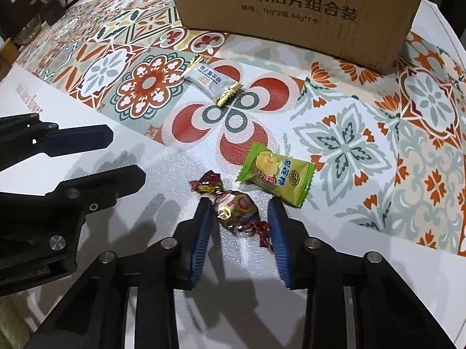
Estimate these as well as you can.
- Does the width of the green candy packet fall short of 4 cm? Answer yes or no.
= yes
- What displacement of the green candy packet at (x=277, y=174), in camera-frame left/right, up/down and forward/back, would make it coincide with the red-brown foil candy at (x=237, y=210)? Use cm. Positive means right and up and forward.
= [-2.3, -1.9, -1.0]
